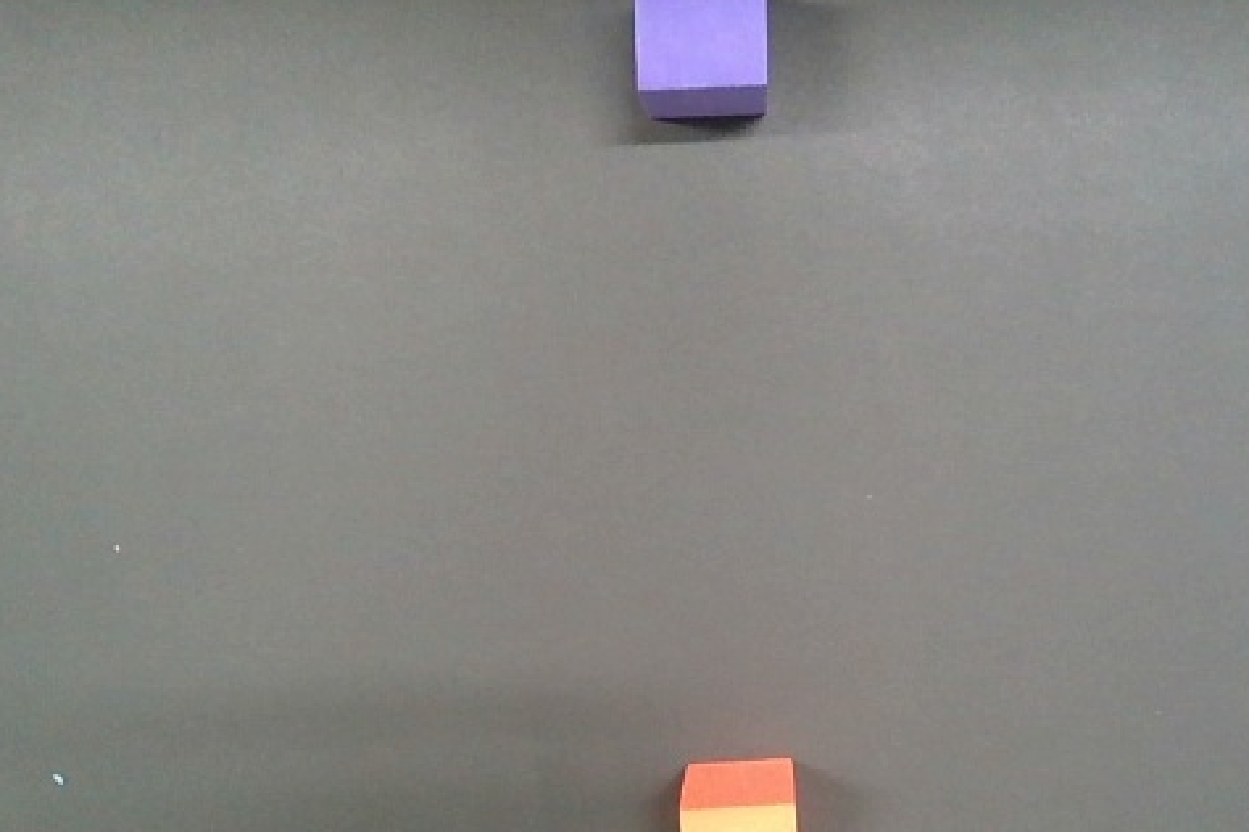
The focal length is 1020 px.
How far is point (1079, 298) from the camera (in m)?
0.535
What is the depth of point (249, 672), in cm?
59.5
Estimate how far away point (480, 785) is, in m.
0.597
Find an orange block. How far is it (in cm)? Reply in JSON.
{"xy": [733, 804], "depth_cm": 53.5}
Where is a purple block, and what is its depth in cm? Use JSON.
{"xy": [699, 3], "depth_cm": 46.9}
